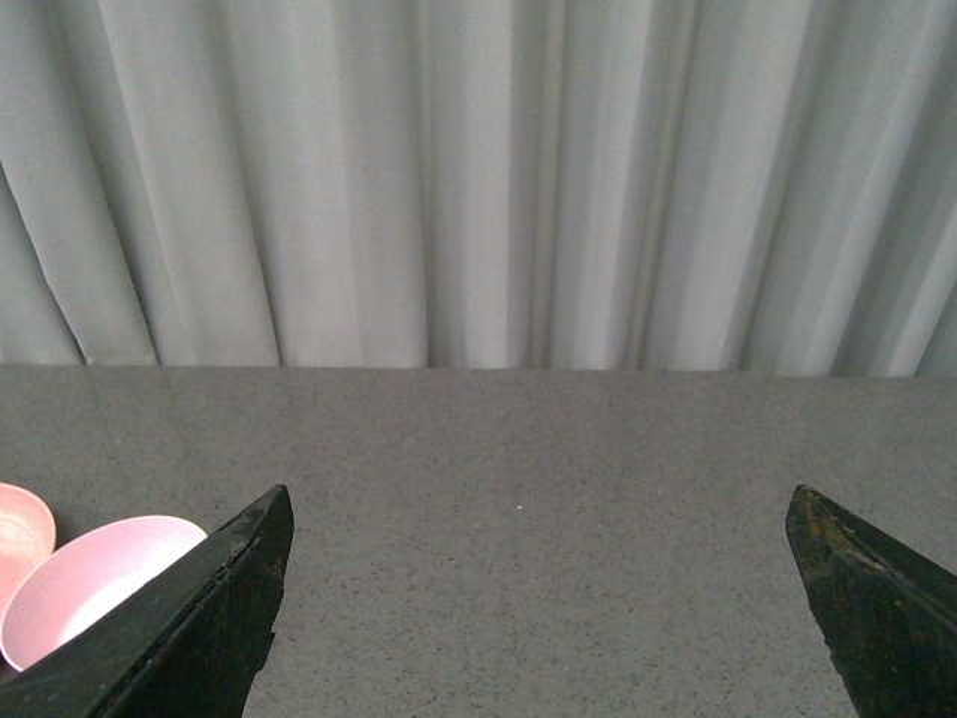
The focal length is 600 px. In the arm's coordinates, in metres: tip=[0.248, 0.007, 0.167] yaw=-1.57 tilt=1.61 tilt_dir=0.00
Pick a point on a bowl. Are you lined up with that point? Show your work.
Bowl: at (108, 564)
Where the gripper would land if lowered straight down: below the picture
Gap right in the picture ≈ -0.278 m
Gap up in the picture ≈ 0.228 m
Picture right, in the arm's axes = (cos(yaw), sin(yaw)) = (cos(-1.57), sin(-1.57)) = (0.001, -1.000)
Picture up, in the arm's axes = (-sin(yaw), cos(yaw)) = (1.000, 0.001)
Move = gap right · picture right + gap up · picture up = -0.278 · (0.001, -1.000) + 0.228 · (1.000, 0.001) = (0.228, 0.278) m
New position = tip + move = (0.248, 0.007) + (0.228, 0.278) = (0.476, 0.285) m
Distance to move = √(0.228² + 0.278²) = 0.360 m
Lined up (within 0.02 m)? 0.360 ≥ 0.02, so no
